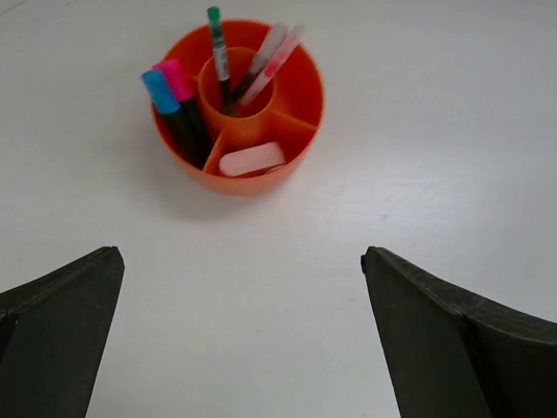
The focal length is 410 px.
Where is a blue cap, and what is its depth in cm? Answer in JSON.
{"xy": [164, 100], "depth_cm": 33.2}
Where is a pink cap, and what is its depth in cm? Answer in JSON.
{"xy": [170, 67], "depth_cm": 33.3}
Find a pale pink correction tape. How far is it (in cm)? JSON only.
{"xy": [259, 158], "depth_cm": 36.4}
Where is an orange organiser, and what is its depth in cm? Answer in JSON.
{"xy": [263, 124], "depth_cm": 34.2}
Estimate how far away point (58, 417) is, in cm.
10.3
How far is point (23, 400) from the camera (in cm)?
8.8
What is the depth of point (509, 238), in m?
0.429
